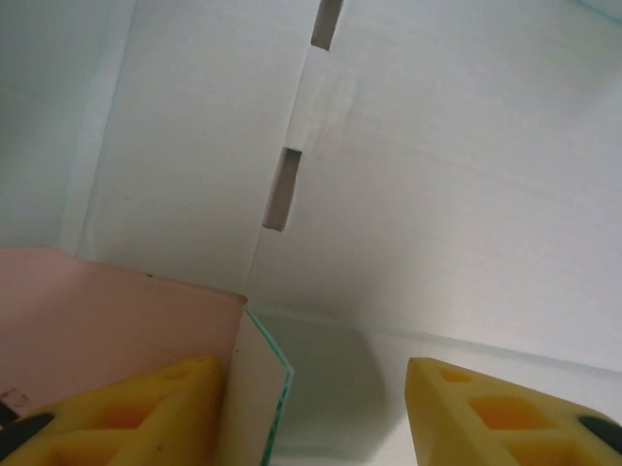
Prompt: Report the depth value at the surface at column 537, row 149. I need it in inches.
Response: Roughly 4.5 in from the viewpoint.

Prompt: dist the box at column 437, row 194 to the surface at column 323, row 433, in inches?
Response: ~2.8 in

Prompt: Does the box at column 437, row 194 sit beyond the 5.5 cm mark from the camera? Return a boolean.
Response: True

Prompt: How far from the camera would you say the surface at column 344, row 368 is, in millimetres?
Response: Its depth is about 103 mm.

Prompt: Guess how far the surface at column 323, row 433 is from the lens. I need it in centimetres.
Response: Looks like 10.2 cm.

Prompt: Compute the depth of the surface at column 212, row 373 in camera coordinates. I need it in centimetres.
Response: Close to 8.4 cm.

